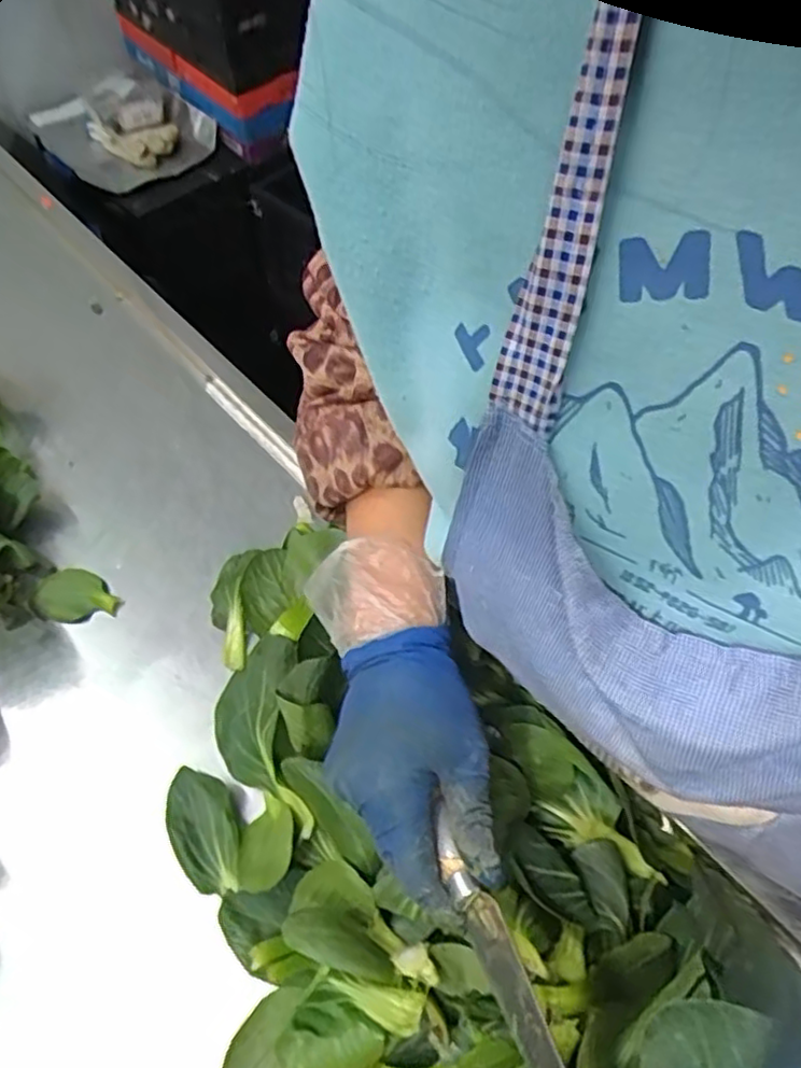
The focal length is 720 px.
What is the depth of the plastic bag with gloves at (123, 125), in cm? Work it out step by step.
Edge pixels: (29, 114), (217, 141)
Physical size ≈ 30.6 cm
Apparent size = sqrt((217 - 29)^2 + (141 - 114)^2) = 190 px
Distance from the camera = focal length * physical size / apparent size = 720 * 30.6 / 190 = 116.0 cm
